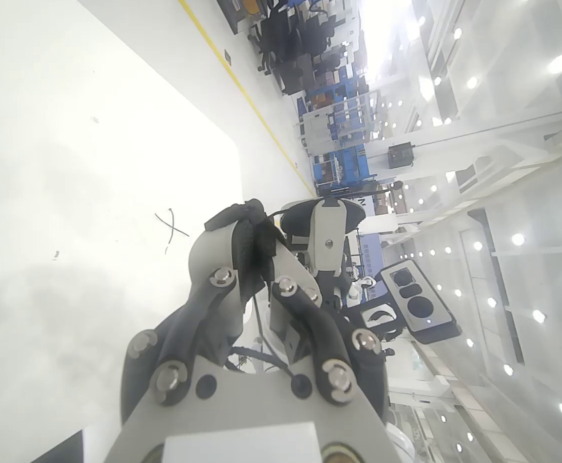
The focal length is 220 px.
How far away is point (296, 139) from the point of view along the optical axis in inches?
189.82

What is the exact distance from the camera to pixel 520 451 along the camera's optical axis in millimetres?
4706

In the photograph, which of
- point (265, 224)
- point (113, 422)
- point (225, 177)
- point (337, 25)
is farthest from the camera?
point (337, 25)

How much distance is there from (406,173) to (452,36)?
2875 millimetres

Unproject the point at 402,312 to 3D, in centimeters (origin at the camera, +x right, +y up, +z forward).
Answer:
(10.3, -7.0, 20.4)

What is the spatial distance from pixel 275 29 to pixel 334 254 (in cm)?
413.9

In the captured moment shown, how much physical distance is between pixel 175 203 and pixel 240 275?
0.41 m

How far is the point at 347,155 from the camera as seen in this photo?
5.56 metres

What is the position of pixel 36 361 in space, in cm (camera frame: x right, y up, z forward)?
(-26.7, -14.3, 21.9)

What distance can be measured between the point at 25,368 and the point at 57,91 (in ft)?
1.10

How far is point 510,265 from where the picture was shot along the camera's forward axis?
500.6cm

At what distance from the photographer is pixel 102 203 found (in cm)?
30.5

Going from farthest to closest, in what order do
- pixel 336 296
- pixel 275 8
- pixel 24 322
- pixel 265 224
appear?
pixel 275 8, pixel 24 322, pixel 336 296, pixel 265 224

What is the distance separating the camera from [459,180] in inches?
220.43

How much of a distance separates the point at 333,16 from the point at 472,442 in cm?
843.6

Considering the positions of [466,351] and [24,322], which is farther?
[466,351]

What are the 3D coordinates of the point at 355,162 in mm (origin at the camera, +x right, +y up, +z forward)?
(1779, 1686, 5568)

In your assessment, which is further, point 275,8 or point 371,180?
point 371,180

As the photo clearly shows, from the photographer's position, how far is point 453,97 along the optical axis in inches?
206.43

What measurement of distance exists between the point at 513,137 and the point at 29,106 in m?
6.50

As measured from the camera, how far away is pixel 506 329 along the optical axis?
5145 mm

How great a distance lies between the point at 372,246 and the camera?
6.10 metres

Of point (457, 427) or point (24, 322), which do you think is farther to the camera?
point (457, 427)
